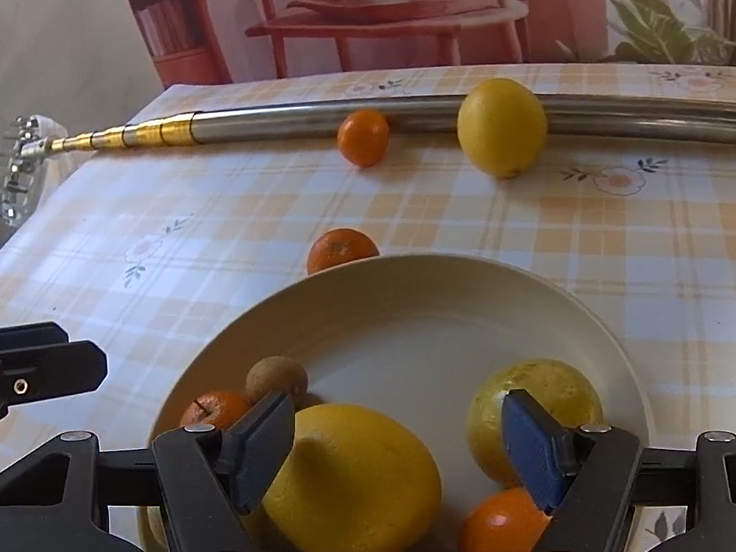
To crop the long metal pole seen at (650, 117) out of this picture while leaving the lemon seen at (500, 127) in, which edge, right or left, should the crop come from? Answer: right
Explaining to a person looking back at the camera: is the long metal pole seen at (650, 117) on their left or right relative to the lemon seen at (500, 127)? Answer: left
